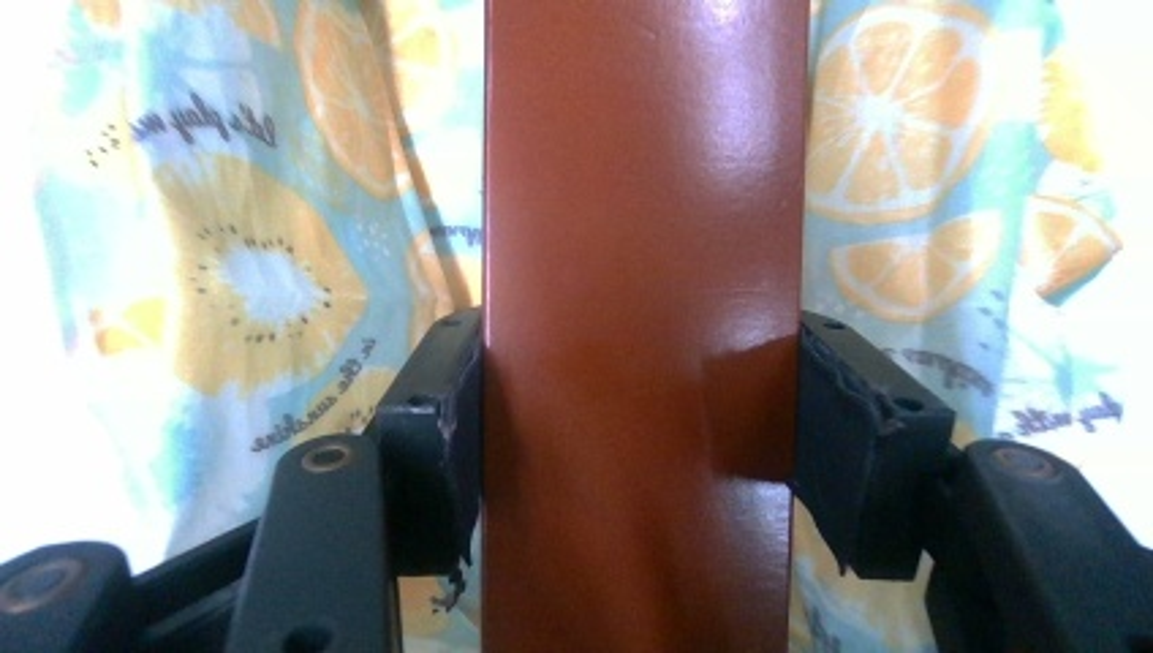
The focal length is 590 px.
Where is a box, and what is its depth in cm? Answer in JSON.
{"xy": [640, 246], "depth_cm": 7.7}
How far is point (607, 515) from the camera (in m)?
0.077
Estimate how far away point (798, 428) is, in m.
0.079
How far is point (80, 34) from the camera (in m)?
0.161
